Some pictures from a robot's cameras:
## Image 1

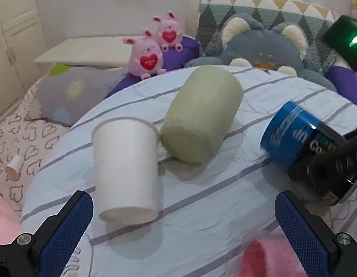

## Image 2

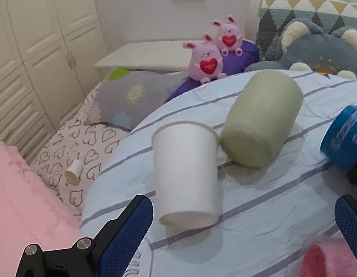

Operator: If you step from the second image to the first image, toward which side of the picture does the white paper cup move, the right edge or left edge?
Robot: left edge
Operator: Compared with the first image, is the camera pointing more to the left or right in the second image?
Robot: left
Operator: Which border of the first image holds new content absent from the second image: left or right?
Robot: right
